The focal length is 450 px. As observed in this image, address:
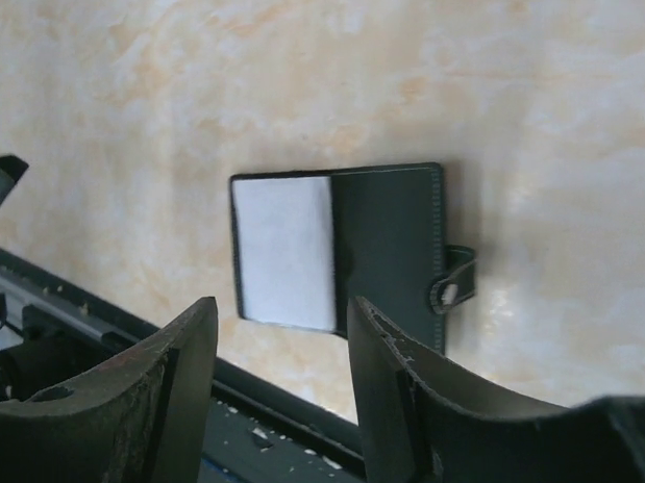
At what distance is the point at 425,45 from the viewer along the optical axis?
239 millimetres

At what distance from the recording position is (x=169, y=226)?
0.365 metres

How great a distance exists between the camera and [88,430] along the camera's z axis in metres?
0.050

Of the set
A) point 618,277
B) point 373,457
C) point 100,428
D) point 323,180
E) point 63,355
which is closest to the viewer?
point 100,428

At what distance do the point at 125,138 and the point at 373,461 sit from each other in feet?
1.178

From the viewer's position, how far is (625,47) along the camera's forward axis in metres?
0.196

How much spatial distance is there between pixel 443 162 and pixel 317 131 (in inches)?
3.19

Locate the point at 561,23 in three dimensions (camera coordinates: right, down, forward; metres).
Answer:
(0.106, -0.098, 0.206)

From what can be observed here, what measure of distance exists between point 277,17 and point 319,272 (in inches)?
6.43

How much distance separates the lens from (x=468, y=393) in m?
0.074

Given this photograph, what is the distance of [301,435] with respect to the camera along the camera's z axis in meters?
0.324

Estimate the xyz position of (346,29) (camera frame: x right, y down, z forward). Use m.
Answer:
(0.013, -0.122, 0.260)

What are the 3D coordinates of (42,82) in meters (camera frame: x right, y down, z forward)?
(-0.286, -0.162, 0.439)

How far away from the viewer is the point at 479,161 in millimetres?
233

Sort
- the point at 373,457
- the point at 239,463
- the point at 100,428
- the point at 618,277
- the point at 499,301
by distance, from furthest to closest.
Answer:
1. the point at 239,463
2. the point at 499,301
3. the point at 618,277
4. the point at 373,457
5. the point at 100,428

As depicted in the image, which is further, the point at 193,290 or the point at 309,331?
the point at 193,290

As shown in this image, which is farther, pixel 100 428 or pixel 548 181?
pixel 548 181

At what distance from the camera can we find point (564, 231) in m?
0.217

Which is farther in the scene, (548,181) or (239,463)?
(239,463)

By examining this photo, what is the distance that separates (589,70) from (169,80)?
10.94 inches

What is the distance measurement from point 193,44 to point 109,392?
1.020ft

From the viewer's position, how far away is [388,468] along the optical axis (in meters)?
0.089

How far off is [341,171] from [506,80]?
96mm
